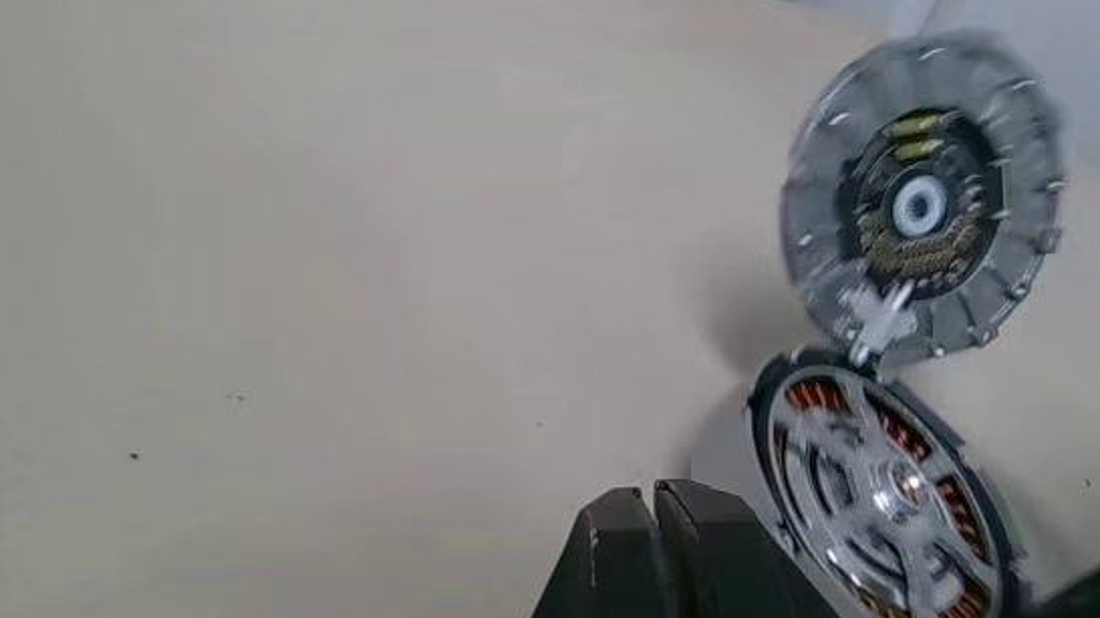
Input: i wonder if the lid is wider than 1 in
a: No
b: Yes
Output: b
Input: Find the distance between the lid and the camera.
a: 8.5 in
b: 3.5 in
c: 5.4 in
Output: a
